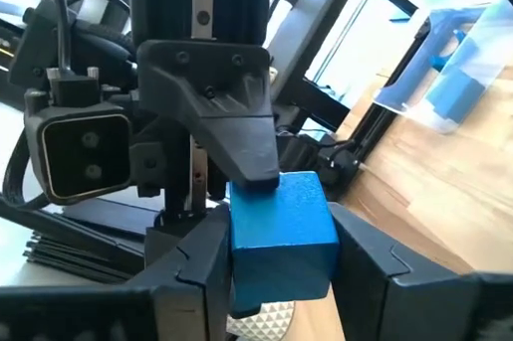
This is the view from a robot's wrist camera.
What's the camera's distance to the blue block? About 8.8 centimetres
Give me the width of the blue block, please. About 2.8 centimetres
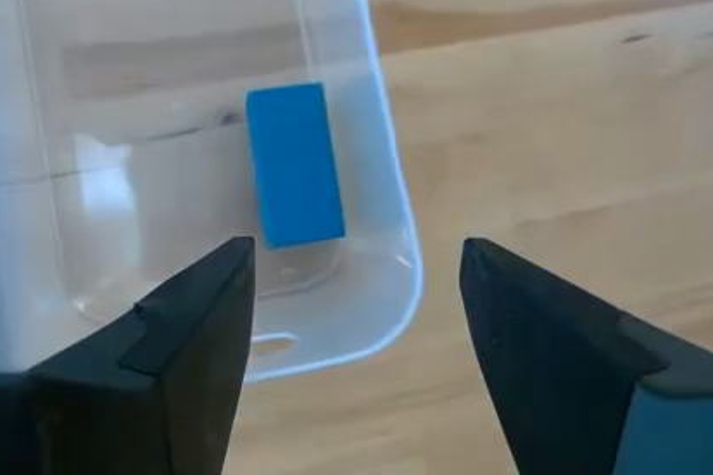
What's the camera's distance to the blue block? About 21.7 centimetres
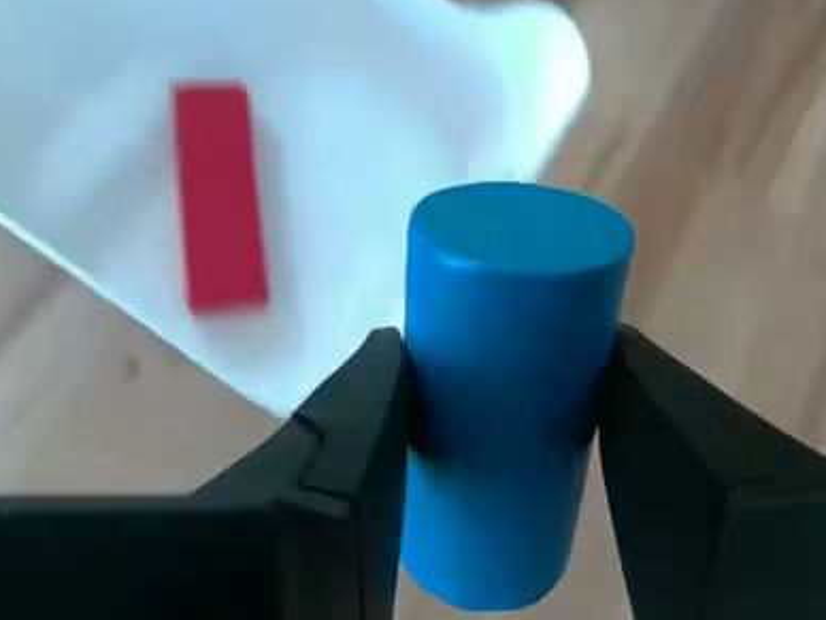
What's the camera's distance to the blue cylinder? About 9.0 centimetres
